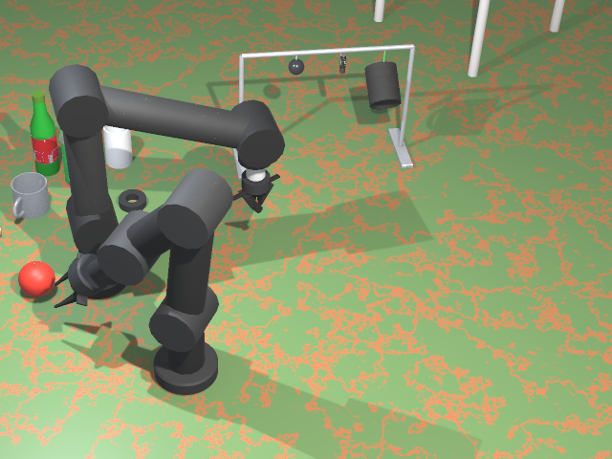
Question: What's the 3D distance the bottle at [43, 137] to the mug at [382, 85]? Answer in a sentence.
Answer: The actual distance between the bottle at [43, 137] and the mug at [382, 85] is close to 0.84 meters.

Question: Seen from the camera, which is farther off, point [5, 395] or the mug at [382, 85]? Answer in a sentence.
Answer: Measured from the camera, the farther of point [5, 395] and the mug at [382, 85] is the mug at [382, 85].

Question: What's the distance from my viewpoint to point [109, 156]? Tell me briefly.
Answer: The depth of point [109, 156] is 2.93 meters.

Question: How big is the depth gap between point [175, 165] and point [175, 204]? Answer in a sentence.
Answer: Point [175, 165] is more remote from the camera than point [175, 204] by 0.90 meters.

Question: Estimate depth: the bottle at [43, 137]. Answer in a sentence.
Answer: Relative to the camera, the bottle at [43, 137] sits at a depth of 2.83 meters.

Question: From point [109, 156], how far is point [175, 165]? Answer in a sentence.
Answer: The vector from point [109, 156] to point [175, 165] has a length of 0.17 meters.

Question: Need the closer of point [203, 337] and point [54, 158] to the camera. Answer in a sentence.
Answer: In the comparison between point [203, 337] and point [54, 158], the closer to the camera is point [203, 337].

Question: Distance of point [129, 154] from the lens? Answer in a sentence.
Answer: From the viewpoint of this photo, point [129, 154] is 2.94 meters away.

